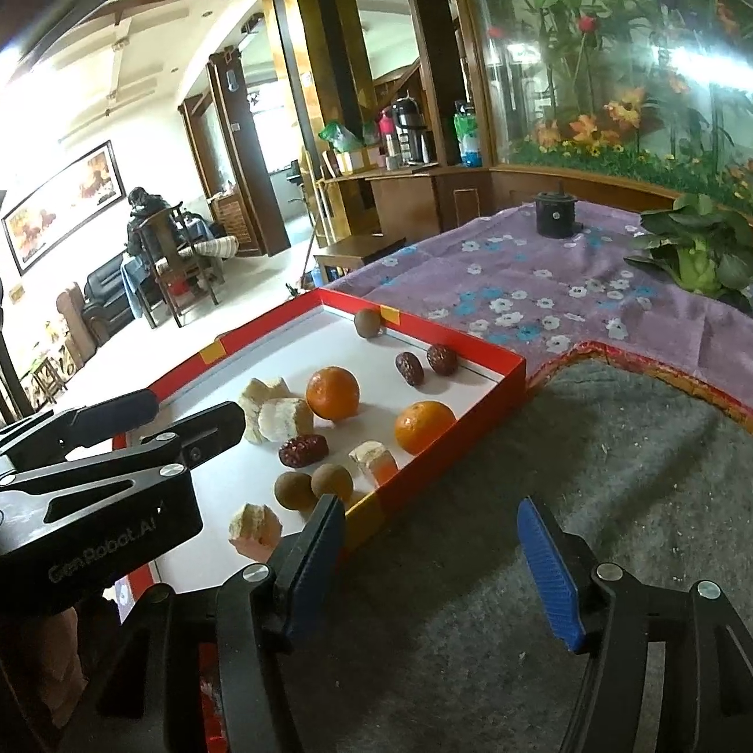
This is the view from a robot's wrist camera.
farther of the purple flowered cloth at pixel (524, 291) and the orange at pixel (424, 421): The purple flowered cloth.
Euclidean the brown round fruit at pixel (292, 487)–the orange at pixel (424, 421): 76 millimeters.
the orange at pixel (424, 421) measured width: 32 millimeters.
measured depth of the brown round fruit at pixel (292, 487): 171 millimeters.
